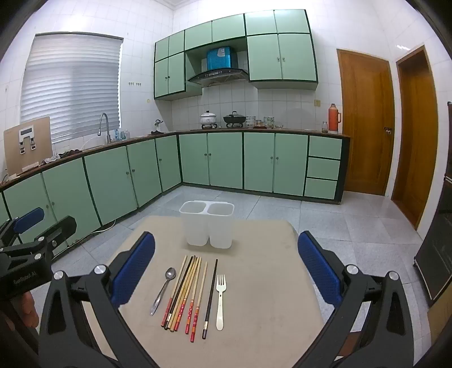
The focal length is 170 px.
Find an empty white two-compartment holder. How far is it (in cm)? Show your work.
Pixel: (208, 223)
Endpoints: (183, 222), (232, 225)
Apparent size = √((232 − 183)² + (225 − 222)²) = 49 px
Physical size ≈ 14.2 cm
Depth = focal length × physical size ÷ apparent size = 170 × 14.2 ÷ 49 = 49.3 cm
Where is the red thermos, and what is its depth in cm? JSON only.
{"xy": [334, 117], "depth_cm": 156.1}
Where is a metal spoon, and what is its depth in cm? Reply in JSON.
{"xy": [163, 289], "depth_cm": 34.6}
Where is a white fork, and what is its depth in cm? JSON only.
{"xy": [220, 299], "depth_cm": 32.3}
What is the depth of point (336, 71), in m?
1.579
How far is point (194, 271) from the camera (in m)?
0.402
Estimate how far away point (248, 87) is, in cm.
216.9
